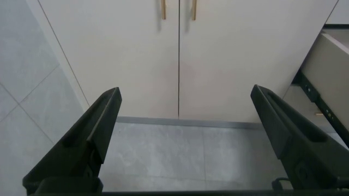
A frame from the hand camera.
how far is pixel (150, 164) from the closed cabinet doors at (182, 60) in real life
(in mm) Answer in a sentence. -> In the real scene, the closed cabinet doors at (182, 60) and pixel (150, 164) are separated by 489mm, point to point.
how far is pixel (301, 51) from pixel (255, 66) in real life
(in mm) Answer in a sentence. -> In the real scene, pixel (255, 66) and pixel (301, 51) are separated by 142mm, point to point.
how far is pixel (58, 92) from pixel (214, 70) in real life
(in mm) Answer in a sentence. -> In the real scene, pixel (214, 70) and pixel (58, 92) are separated by 577mm, point to point.
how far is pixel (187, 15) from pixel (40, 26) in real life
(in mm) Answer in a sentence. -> In the real scene, pixel (40, 26) and pixel (187, 15) are separated by 458mm, point to point.
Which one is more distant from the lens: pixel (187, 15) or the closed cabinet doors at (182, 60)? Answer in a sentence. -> For pixel (187, 15) versus the closed cabinet doors at (182, 60), the deeper object is the closed cabinet doors at (182, 60).
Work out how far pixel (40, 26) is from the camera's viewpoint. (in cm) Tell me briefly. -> The estimated depth of pixel (40, 26) from the camera is 54.3cm.
